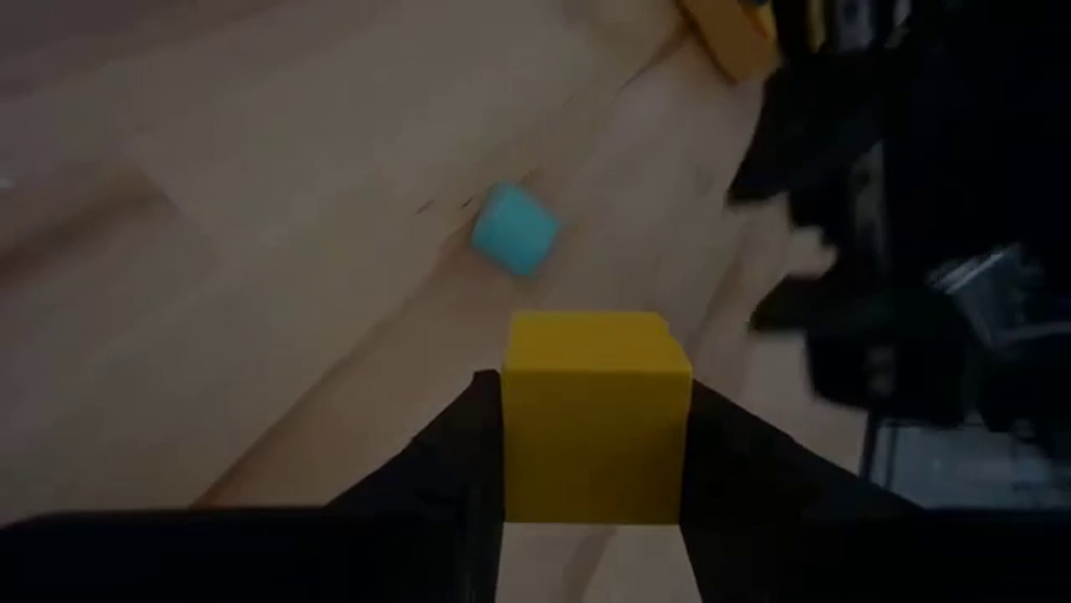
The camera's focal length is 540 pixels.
(1) Suppose the picture is drawn on a screen starting at its top row. Which shows up first, the small light blue block at (514, 231) or the yellow block at (596, 371)?
Solution: The small light blue block.
(2) Suppose you skip the yellow block at (596, 371) except when it is farther from the camera than the small light blue block at (514, 231). Do you skip the yellow block at (596, 371)?
Solution: Yes.
